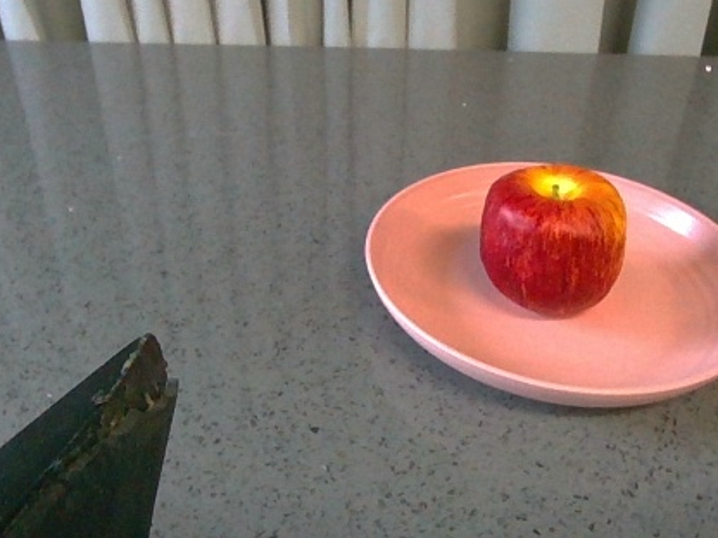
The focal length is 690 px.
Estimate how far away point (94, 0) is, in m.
0.71
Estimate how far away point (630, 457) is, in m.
0.27
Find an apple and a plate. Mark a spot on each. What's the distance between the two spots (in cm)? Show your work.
Apple: at (553, 237), depth ≈ 30.2 cm
Plate: at (686, 325), depth ≈ 33.2 cm
Offset across the image ≈ 8.5 cm
Depth offset = 33.2 - 30.2 = 3.0 cm
Distance = √(offset across the image² + depth offset²) = √(8.5² + 3.0²) = 9.0 cm
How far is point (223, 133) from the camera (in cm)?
53.8
